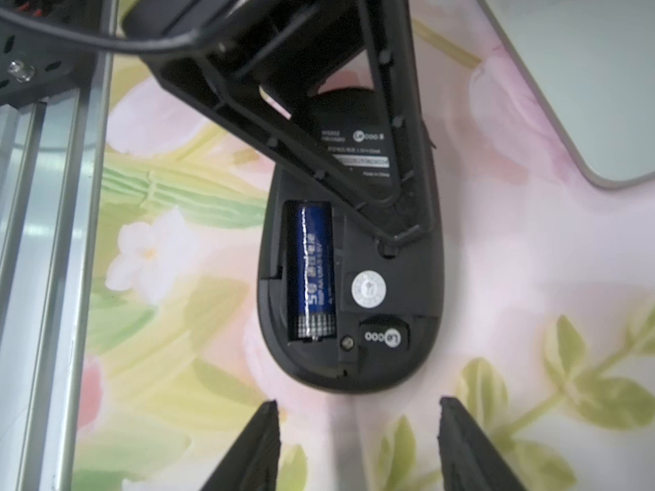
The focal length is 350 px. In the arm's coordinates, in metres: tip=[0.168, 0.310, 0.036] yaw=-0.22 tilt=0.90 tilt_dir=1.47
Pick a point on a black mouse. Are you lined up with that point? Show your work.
Black mouse: pixel (347, 294)
Where the gripper would land, going straight down: (370, 413)
Gap right in the picture ≈ -0.003 m
Gap up in the picture ≈ 0.032 m
Picture right, in the arm's axes = (cos(yaw), sin(yaw)) = (cos(-0.22), sin(-0.22)) = (0.976, -0.218)
Picture up, in the arm's axes = (-sin(yaw), cos(yaw)) = (0.218, 0.976)
Move = gap right × picture right + gap up × picture up = -0.003 × (0.976, -0.218) + 0.032 × (0.218, 0.976) = (0.004, 0.032) m
New position = tip + move = (0.168, 0.310) + (0.004, 0.032) = (0.172, 0.342) m
Length of the move = √(0.004² + 0.032²) = 0.032 m
Lined up (within 0.02 m)? 0.032 ≥ 0.02, so no
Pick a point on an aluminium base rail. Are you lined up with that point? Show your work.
Aluminium base rail: pixel (25, 294)
Where the gripper would land, going straight down: (370, 413)
Gap right in the picture ≈ -0.168 m
Gap up in the picture ≈ 0.045 m
Picture right, in the arm's axes = (cos(yaw), sin(yaw)) = (cos(-0.22), sin(-0.22)) = (0.976, -0.218)
Picture up, in the arm's axes = (-sin(yaw), cos(yaw)) = (0.218, 0.976)
Move = gap right × picture right + gap up × picture up = -0.168 × (0.976, -0.218) + 0.045 × (0.218, 0.976) = (-0.154, 0.081) m
New position = tip + move = (0.168, 0.310) + (-0.154, 0.081) = (0.014, 0.391) m
Length of the move = √((-0.154)² + 0.081²) = 0.174 m
Lined up (within 0.02 m)? 0.174 ≥ 0.02, so no
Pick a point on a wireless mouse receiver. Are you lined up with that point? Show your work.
Wireless mouse receiver: pixel (384, 336)
Where the gripper would land, going straight down: (370, 413)
Gap right in the picture ≈ 0.007 m
Gap up in the picture ≈ 0.021 m
Picture right, in the arm's axes = (cos(yaw), sin(yaw)) = (cos(-0.22), sin(-0.22)) = (0.976, -0.218)
Picture up, in the arm's axes = (-sin(yaw), cos(yaw)) = (0.218, 0.976)
Move = gap right × picture right + gap up × picture up = 0.007 × (0.976, -0.218) + 0.021 × (0.218, 0.976) = (0.011, 0.019) m
New position = tip + move = (0.168, 0.310) + (0.011, 0.019) = (0.179, 0.329) m
Length of the move = √(0.011² + 0.019²) = 0.022 m
Lined up (within 0.02 m)? 0.022 ≥ 0.02, so no
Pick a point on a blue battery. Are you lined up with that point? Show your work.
Blue battery: pixel (316, 273)
Where the gripper would land, going straight down: (370, 413)
Gap right in the picture ≈ -0.014 m
Gap up in the picture ≈ 0.039 m
Picture right, in the arm's axes = (cos(yaw), sin(yaw)) = (cos(-0.22), sin(-0.22)) = (0.976, -0.218)
Picture up, in the arm's axes = (-sin(yaw), cos(yaw)) = (0.218, 0.976)
Move = gap right × picture right + gap up × picture up = -0.014 × (0.976, -0.218) + 0.039 × (0.218, 0.976) = (-0.005, 0.041) m
New position = tip + move = (0.168, 0.310) + (-0.005, 0.041) = (0.163, 0.351) m
Length of the move = √((-0.005)² + 0.041²) = 0.041 m
Lined up (within 0.02 m)? 0.041 ≥ 0.02, so no
